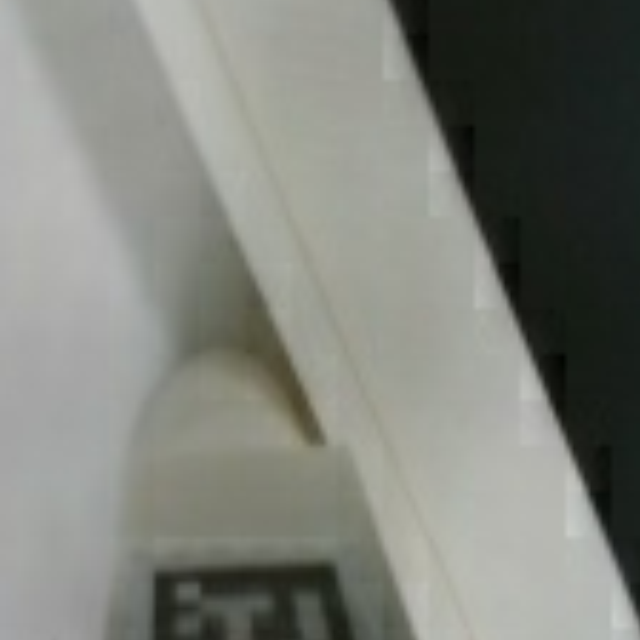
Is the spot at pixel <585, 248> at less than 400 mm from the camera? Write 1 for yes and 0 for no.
1

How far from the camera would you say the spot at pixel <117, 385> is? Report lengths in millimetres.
151 mm

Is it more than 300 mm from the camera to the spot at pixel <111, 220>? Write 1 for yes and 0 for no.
0

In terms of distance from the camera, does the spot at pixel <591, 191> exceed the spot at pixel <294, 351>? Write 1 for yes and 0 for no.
1

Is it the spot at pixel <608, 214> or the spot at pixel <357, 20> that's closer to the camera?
the spot at pixel <357, 20>

